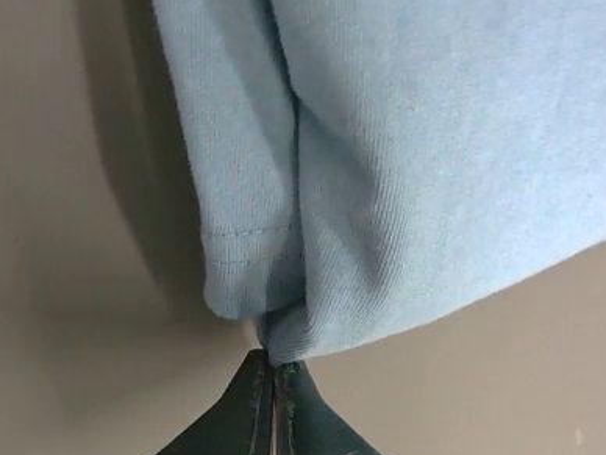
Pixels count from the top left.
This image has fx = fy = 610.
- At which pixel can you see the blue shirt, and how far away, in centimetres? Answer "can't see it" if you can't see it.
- (466, 116), 11.5 centimetres
